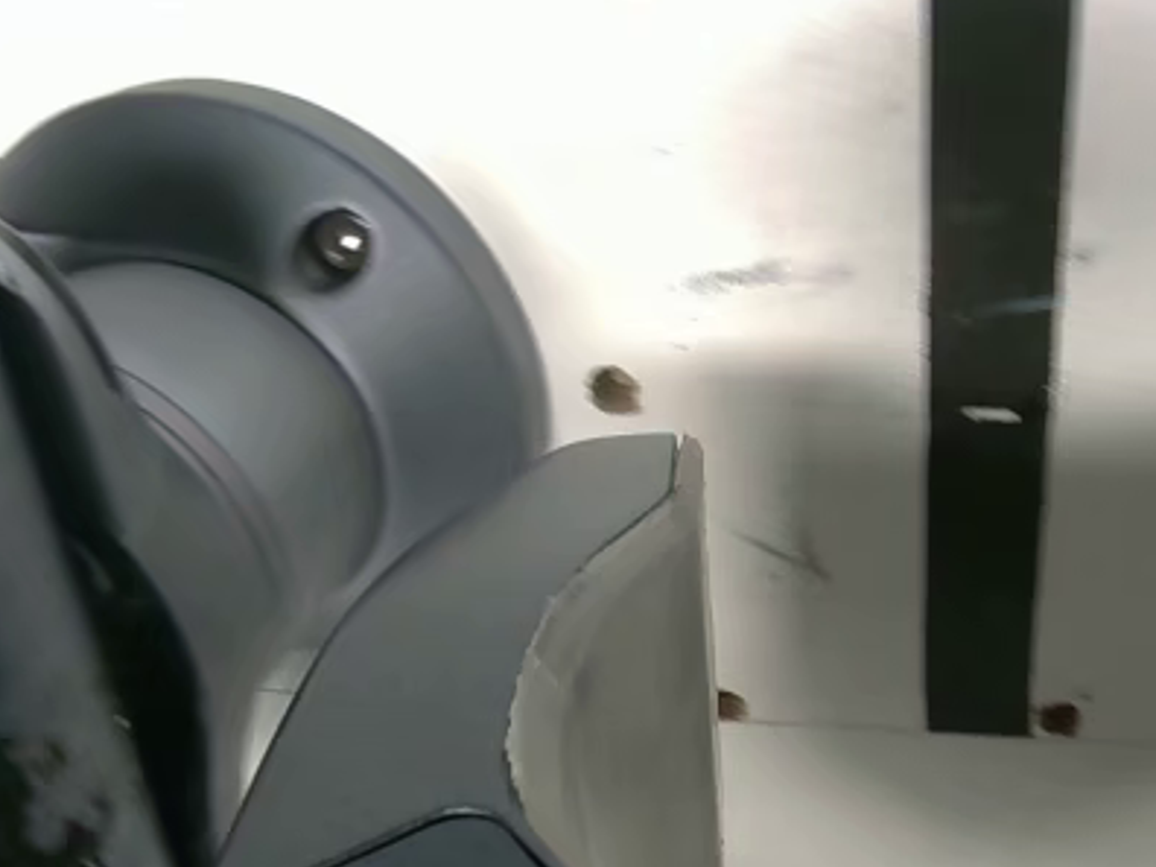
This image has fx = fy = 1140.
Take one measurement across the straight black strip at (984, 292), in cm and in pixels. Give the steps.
True span ≈ 1.9 cm
Endpoints: (930, 292), (1056, 293)
Span in pixels = √((1056 − 930)² + (293 − 292)²) = 126 px
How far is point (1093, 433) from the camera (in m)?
0.183
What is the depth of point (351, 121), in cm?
17.6
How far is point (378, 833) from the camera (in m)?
0.075
